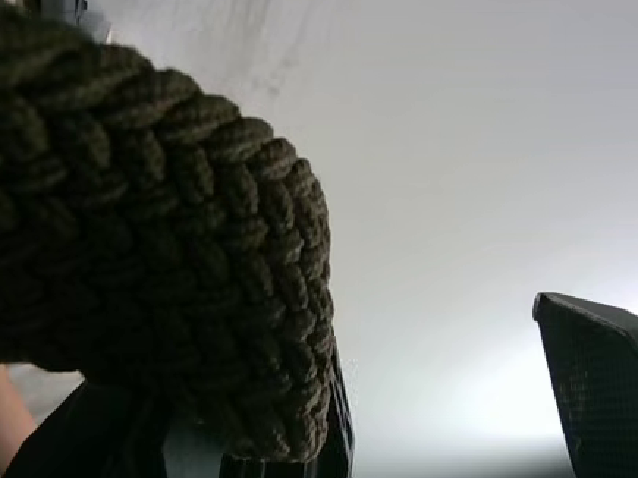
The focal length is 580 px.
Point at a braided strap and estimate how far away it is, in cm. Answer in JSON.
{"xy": [96, 222], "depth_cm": 5.6}
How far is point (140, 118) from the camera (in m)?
0.056
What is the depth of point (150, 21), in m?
0.667
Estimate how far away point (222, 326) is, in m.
0.063
